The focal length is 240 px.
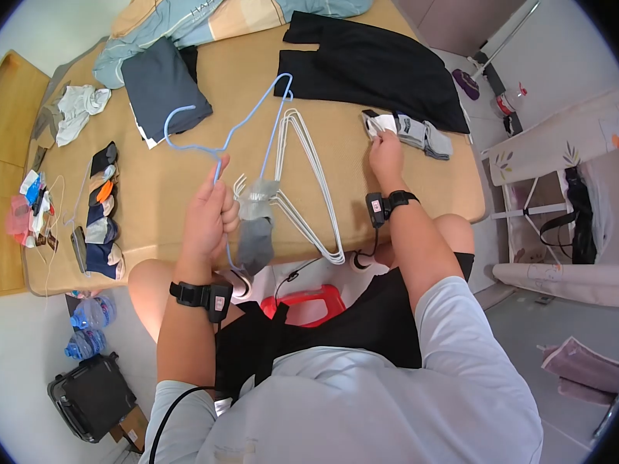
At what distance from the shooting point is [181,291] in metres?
0.320

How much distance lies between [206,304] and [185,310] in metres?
0.038

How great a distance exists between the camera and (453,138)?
58.7 centimetres

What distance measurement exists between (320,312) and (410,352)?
59.8 centimetres

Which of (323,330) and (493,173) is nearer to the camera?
(323,330)

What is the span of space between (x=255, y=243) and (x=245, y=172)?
0.671 ft

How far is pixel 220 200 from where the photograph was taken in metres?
0.328

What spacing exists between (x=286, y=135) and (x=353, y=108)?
8.01 inches

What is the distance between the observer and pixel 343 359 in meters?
0.375

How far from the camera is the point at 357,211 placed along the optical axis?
0.577m

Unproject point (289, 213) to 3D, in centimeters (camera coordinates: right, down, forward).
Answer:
(-4.6, -4.4, 55.8)

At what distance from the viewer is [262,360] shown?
0.395m

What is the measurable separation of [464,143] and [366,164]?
361 millimetres

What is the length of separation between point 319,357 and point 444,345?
0.226 metres

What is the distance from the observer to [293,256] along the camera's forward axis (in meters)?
0.594

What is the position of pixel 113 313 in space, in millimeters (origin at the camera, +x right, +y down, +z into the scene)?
(-970, 404, 828)

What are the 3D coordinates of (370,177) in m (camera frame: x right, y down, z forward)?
(0.156, -0.138, 0.579)

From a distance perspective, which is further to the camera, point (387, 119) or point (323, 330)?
point (387, 119)

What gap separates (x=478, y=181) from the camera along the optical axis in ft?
1.937

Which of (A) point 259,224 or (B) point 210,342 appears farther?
(A) point 259,224

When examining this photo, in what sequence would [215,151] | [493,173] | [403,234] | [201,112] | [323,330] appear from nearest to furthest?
[215,151] < [403,234] < [323,330] < [201,112] < [493,173]

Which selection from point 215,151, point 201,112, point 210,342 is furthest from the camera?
point 201,112

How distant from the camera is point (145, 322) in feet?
1.183
